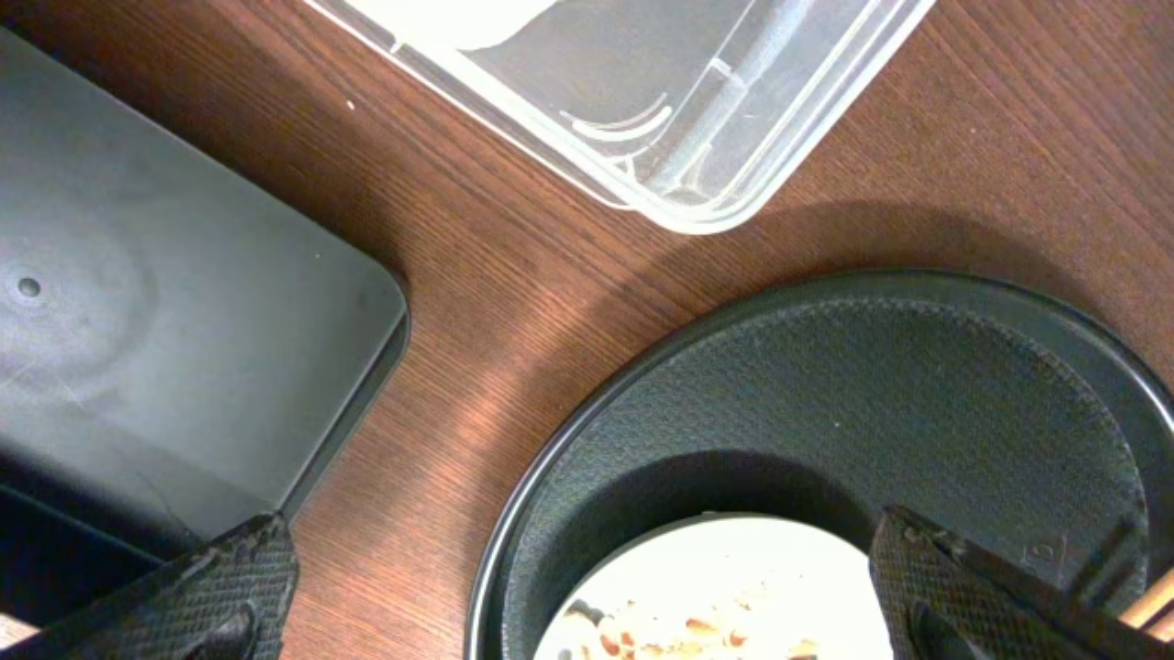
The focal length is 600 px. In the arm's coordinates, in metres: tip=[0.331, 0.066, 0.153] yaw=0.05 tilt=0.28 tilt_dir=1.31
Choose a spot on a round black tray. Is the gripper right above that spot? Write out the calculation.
Round black tray: at (923, 391)
Where the gripper would land: (552, 335)
Gap right in the picture ≈ 0.172 m
Gap up in the picture ≈ -0.028 m
Picture right, in the arm's axes = (cos(yaw), sin(yaw)) = (cos(0.05), sin(0.05)) = (0.999, 0.050)
Picture up, in the arm's axes = (-sin(yaw), cos(yaw)) = (-0.050, 0.999)
Move = gap right × picture right + gap up × picture up = 0.172 × (0.999, 0.050) + (-0.028) × (-0.050, 0.999) = (0.173, -0.019) m
Target = tip + move = (0.331, 0.066) + (0.173, -0.019) = (0.504, 0.047) m
Length of the move = √(0.173² + (-0.019)²) = 0.174 m
Lined up (within 0.02 m)? 0.174 ≥ 0.02, so no
